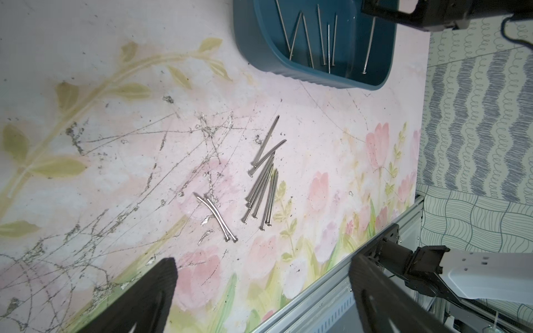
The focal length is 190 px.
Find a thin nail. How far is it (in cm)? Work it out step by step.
Position in the image: (263, 144)
Opposite edges: (253, 165), (278, 115)
Size in pixels = sqrt((278 - 253)**2 + (165 - 115)**2) = 56 px
Physical size ~ 7.3 cm
Depth = focal length * physical size / size in pixels = 190 * 7.3 / 56 = 24.8 cm
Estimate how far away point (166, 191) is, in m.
0.192
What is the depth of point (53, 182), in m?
0.146
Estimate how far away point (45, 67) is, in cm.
13.6
